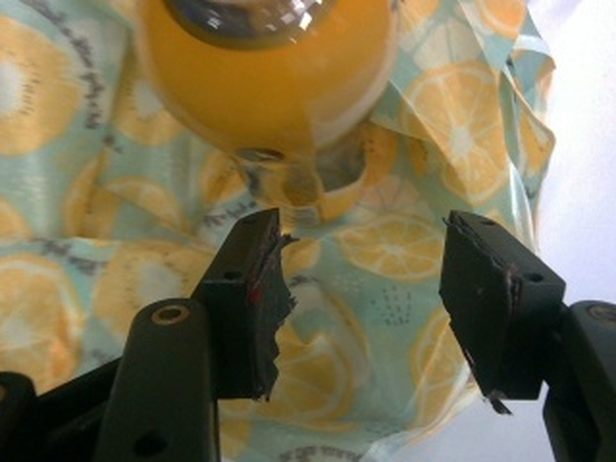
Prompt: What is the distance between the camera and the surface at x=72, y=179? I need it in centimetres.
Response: 17.3 cm

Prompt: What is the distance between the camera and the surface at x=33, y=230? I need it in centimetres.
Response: 16.9 cm

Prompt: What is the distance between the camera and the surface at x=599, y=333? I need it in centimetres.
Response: 6.2 cm

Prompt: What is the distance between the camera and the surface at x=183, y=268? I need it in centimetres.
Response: 15.4 cm

